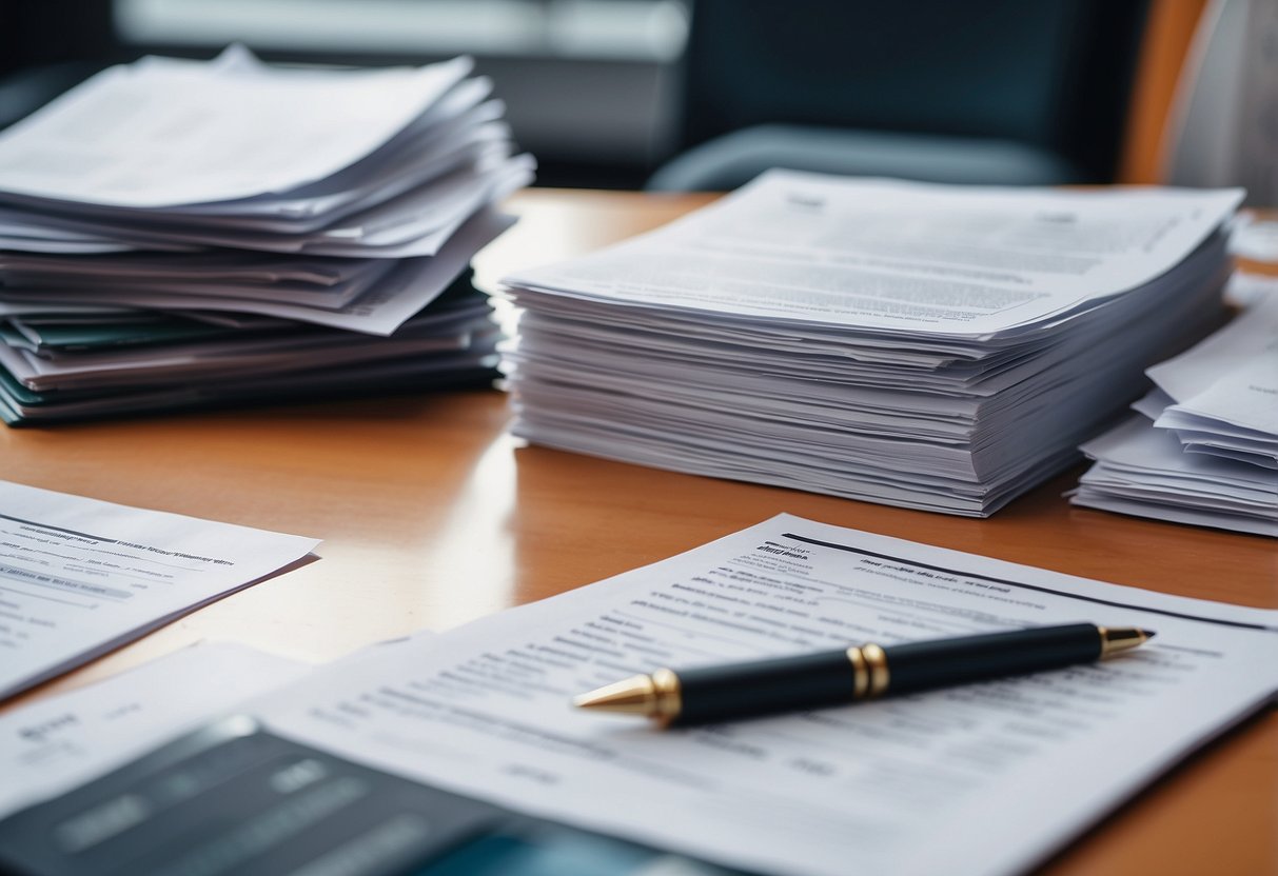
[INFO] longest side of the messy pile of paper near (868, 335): 263 millimetres
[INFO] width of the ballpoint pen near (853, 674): 14 millimetres
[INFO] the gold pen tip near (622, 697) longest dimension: 22 millimetres
